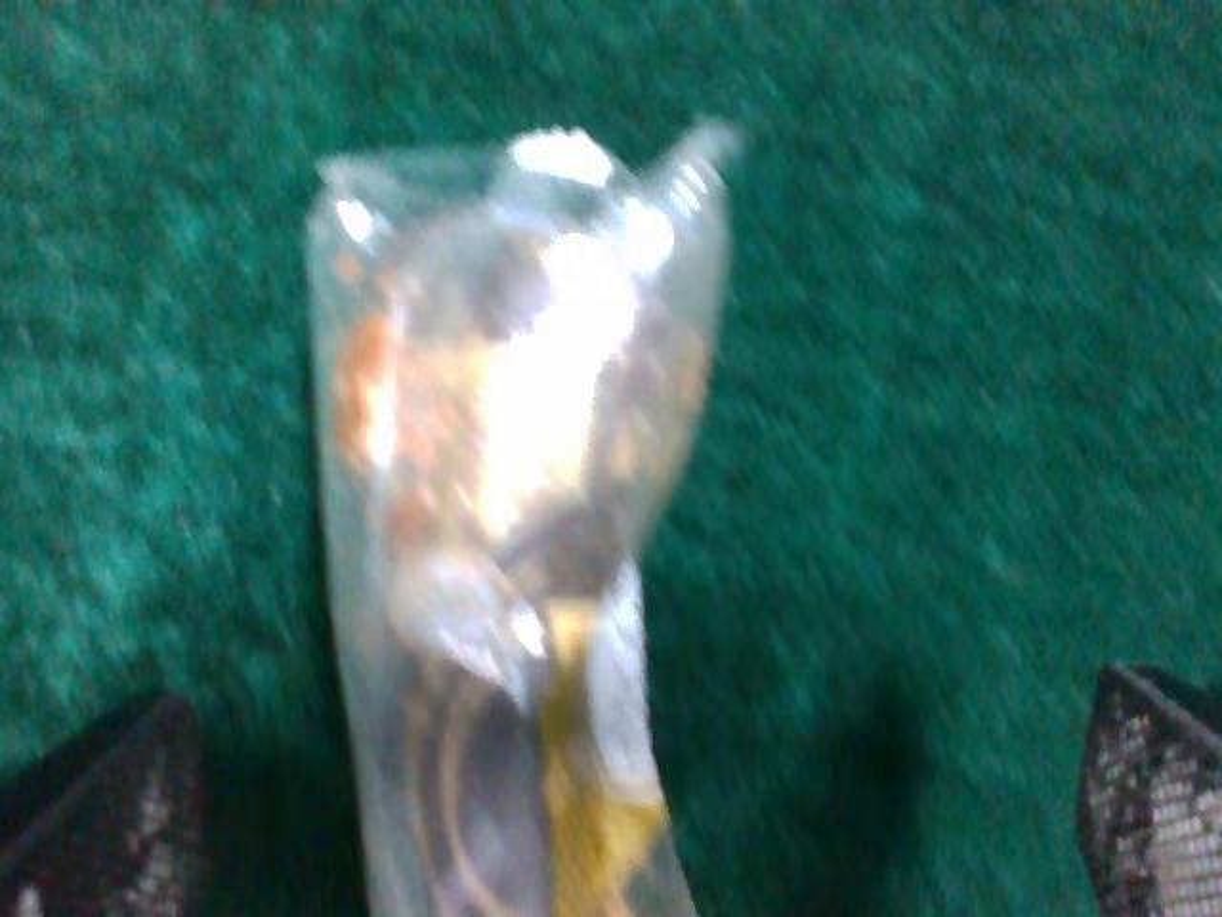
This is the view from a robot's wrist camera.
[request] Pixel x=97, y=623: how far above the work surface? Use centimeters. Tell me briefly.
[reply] It's 0 cm up.
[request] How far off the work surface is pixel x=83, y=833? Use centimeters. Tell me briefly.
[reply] It's 6 cm up.
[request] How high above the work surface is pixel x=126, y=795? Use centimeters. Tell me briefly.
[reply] Its height is 5 cm.
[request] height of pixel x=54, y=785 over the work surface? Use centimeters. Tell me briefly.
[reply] Its height is 6 cm.
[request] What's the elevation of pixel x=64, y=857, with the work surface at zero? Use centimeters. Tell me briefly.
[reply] Its height is 6 cm.
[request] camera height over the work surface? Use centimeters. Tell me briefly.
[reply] It's 14 cm up.
